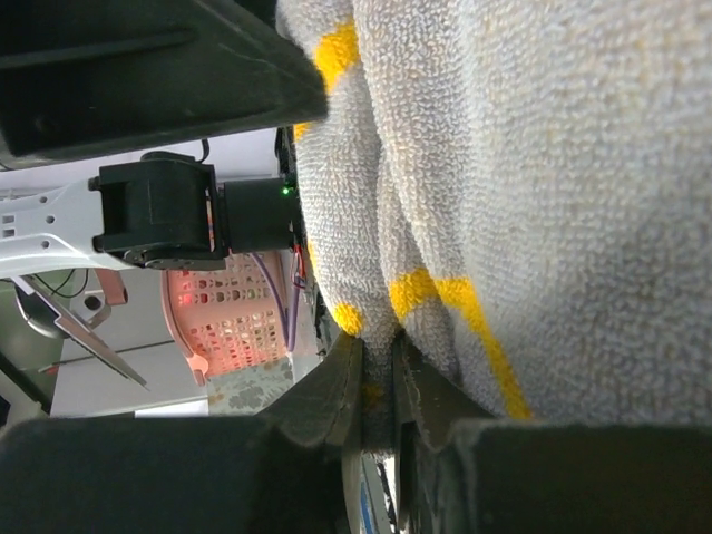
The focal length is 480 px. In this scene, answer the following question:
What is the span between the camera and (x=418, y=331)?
11.8 cm

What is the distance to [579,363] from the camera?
75 mm

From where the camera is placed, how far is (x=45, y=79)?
128 mm

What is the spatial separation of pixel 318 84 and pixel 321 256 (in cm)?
4.4

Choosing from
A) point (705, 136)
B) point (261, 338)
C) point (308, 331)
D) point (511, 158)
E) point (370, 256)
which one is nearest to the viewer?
point (705, 136)

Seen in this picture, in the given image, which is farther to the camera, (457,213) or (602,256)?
(457,213)

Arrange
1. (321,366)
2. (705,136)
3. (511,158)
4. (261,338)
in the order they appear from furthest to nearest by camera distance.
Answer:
(261,338) → (321,366) → (511,158) → (705,136)

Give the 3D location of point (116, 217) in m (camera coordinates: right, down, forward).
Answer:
(-0.176, -0.036, 0.365)

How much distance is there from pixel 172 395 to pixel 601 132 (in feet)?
8.175

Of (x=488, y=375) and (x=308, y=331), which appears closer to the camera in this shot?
(x=488, y=375)

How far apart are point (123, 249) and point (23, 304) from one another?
17.28 inches

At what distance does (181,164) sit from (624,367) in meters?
0.367

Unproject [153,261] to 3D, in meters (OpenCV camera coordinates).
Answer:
(-0.153, -0.004, 0.375)

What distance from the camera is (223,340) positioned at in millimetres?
792

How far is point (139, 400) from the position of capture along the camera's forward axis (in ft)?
8.080

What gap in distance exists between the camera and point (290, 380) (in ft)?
7.347

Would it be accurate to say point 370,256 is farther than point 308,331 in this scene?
No

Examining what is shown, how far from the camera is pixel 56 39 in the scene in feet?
0.410

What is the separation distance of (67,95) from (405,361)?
0.111 m

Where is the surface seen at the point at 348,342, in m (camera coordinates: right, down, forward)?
(-0.002, 0.019, 0.119)

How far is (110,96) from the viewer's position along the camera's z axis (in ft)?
0.422

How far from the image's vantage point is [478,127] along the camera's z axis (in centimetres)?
8.9
